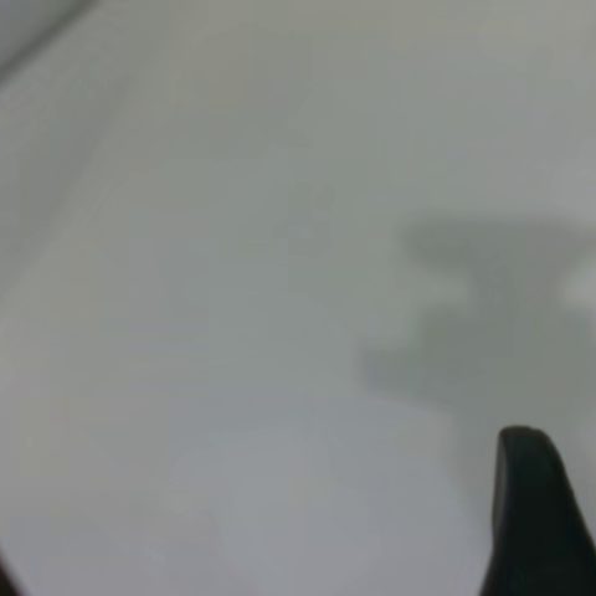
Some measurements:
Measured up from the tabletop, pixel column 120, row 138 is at 0cm.
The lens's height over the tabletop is 48cm.
